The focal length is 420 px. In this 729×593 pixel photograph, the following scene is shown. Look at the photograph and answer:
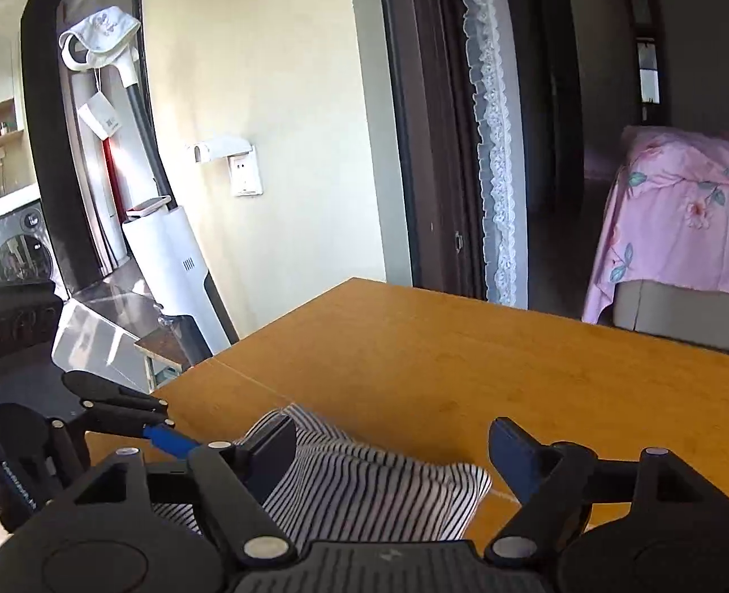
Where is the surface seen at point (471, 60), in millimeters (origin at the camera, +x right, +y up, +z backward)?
(223, 515, -792)

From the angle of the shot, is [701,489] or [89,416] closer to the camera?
[701,489]

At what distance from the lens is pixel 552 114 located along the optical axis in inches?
111.41

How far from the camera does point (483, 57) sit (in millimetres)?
785

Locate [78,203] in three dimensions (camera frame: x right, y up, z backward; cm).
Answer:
(-233.0, 78.3, -281.0)

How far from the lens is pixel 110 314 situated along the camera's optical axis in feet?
7.554

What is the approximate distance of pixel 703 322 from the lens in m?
0.978

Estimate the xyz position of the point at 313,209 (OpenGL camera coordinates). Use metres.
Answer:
(-0.101, 0.171, -0.820)

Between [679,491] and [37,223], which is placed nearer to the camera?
[679,491]

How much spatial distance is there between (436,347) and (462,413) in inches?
4.48

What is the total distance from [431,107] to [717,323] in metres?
1.059

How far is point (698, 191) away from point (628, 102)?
337.3 centimetres

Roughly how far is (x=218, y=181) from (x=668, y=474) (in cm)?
105.8

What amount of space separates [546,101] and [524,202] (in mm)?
2479

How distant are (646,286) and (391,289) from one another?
92.8cm

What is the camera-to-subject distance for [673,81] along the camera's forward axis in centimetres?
210.0

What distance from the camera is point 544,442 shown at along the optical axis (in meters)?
0.294

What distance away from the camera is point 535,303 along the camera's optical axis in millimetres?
1543

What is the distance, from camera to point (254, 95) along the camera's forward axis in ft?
2.593

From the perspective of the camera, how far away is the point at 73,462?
0.167 meters

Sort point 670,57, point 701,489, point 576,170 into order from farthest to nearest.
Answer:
point 576,170 > point 670,57 > point 701,489

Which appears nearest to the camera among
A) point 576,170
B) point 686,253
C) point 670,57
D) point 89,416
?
point 89,416

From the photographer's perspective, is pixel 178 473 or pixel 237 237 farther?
pixel 237 237
